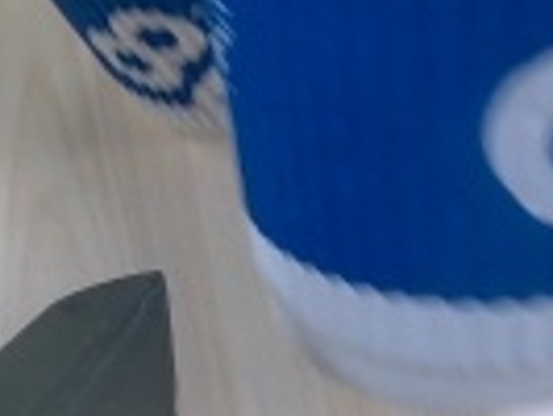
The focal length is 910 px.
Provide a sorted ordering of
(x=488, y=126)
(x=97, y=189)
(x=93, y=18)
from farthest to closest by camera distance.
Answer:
1. (x=97, y=189)
2. (x=93, y=18)
3. (x=488, y=126)

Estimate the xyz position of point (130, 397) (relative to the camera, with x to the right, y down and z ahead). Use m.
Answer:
(-0.014, 0.018, 0.090)

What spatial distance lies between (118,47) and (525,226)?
142 millimetres

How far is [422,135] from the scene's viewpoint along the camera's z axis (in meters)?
0.08

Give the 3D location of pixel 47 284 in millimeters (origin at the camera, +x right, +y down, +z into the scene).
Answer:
(-54, 19, 230)

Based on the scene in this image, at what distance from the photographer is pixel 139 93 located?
228 millimetres

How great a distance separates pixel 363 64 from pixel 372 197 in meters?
0.01

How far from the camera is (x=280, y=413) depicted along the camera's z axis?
8.01 inches

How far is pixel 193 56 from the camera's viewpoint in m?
0.21

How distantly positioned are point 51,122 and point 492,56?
0.644 ft

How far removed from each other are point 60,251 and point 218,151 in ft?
0.15

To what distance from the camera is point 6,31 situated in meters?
0.27

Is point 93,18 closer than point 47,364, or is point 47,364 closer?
point 47,364

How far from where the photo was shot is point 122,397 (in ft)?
0.29

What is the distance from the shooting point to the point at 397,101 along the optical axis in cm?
7.7

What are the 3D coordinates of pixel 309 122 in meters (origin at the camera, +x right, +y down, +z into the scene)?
(0.003, -0.008, 0.083)

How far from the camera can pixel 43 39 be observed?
269 mm

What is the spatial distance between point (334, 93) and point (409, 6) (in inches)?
0.43

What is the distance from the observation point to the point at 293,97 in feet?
0.27

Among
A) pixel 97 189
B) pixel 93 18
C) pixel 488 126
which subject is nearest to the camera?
pixel 488 126

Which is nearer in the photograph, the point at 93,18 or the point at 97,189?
the point at 93,18
